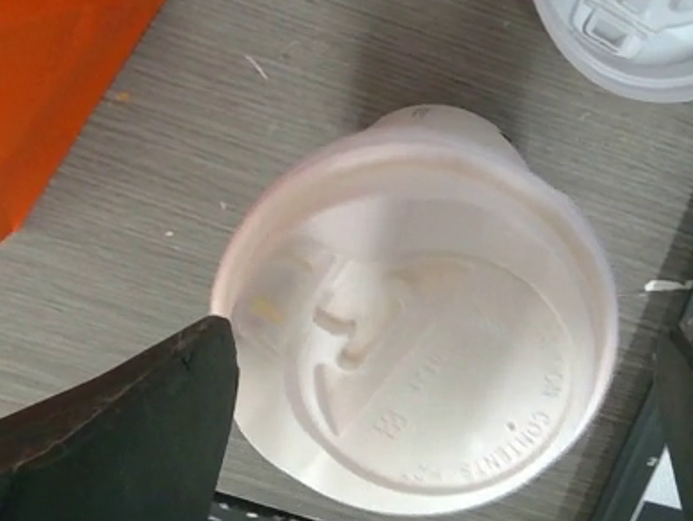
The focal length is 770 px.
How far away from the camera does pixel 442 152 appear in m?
0.134

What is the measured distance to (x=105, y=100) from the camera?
0.276 metres

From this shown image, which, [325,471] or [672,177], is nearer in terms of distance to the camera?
[325,471]

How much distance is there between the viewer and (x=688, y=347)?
12.0cm

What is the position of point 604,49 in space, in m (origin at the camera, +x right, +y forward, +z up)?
(0.079, 0.227, 0.065)

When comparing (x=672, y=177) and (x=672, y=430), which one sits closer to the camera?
(x=672, y=430)

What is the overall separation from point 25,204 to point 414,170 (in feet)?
0.641

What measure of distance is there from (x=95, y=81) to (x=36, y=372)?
5.10 inches

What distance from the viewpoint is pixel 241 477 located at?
0.331 meters

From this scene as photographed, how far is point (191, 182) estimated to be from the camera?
11.13 inches

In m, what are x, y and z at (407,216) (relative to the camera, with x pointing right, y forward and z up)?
(0.011, 0.135, 0.008)

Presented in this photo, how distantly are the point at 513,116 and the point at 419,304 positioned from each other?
0.133 meters

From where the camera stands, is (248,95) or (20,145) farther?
(248,95)

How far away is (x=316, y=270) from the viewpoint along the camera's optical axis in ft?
0.468

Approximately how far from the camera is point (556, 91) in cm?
24.9

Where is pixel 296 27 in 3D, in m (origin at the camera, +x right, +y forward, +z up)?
(-0.015, 0.255, 0.076)

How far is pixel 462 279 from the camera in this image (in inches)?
5.47

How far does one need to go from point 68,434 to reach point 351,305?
2.40 inches

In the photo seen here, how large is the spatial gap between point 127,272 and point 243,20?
0.105 m

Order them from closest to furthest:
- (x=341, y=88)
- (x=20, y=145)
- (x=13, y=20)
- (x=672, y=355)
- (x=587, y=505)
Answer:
(x=672, y=355) → (x=13, y=20) → (x=20, y=145) → (x=341, y=88) → (x=587, y=505)

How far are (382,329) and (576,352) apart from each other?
0.128 feet

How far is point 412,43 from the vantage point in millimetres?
251

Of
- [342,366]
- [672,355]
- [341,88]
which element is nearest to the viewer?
[672,355]
